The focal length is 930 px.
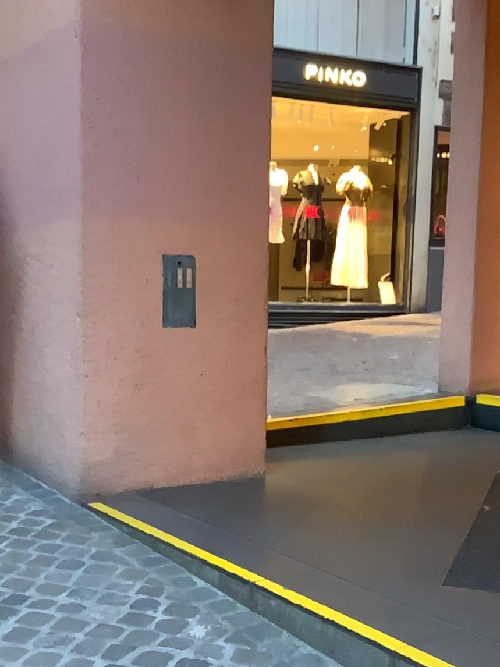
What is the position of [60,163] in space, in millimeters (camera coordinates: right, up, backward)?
(-747, 669, -3704)

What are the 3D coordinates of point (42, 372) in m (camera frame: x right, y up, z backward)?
(-0.87, -0.17, -3.91)

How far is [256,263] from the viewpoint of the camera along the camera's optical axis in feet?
13.6

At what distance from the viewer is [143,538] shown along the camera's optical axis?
329 cm

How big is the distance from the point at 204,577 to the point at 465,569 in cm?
82

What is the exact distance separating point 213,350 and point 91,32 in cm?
137

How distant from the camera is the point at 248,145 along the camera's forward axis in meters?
4.09

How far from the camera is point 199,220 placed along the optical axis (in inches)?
156

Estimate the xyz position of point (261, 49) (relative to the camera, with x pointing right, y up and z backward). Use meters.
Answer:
(0.05, 1.22, -4.08)

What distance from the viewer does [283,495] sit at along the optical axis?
12.6 ft

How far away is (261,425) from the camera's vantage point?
4.34 metres

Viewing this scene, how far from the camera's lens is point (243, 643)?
2.50 m

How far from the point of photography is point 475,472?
4.30 meters

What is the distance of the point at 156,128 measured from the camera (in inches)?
151
